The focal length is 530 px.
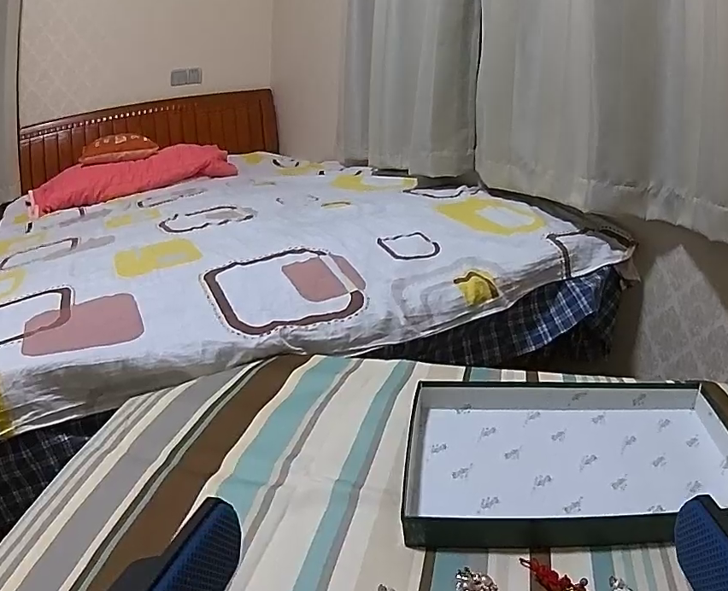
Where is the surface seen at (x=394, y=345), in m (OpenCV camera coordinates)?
(0.049, 0.080, 0.848)

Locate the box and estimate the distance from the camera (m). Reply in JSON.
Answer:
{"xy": [413, 454], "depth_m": 0.455}

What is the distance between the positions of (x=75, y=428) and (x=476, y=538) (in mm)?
528

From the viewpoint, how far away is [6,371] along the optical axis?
0.568 m

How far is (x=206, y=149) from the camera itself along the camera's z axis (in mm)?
2209

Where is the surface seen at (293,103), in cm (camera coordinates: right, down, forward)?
(-38.6, -98.0, 257.3)

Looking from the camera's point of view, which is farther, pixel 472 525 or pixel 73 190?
pixel 73 190

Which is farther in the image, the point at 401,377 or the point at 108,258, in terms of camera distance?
the point at 108,258

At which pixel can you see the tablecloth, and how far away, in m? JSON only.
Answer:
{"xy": [323, 454], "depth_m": 0.493}

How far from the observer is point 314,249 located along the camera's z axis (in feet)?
3.240

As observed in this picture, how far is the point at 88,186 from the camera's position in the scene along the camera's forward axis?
1.906 metres

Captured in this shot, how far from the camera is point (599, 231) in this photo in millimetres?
1143

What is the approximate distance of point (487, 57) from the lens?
125.7 centimetres

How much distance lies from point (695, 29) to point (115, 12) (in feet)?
8.136

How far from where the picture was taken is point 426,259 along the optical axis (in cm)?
98.5

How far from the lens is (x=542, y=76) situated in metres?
1.124

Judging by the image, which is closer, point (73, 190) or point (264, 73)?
point (73, 190)

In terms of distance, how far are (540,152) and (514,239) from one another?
286mm

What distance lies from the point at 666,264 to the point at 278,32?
234.6 cm
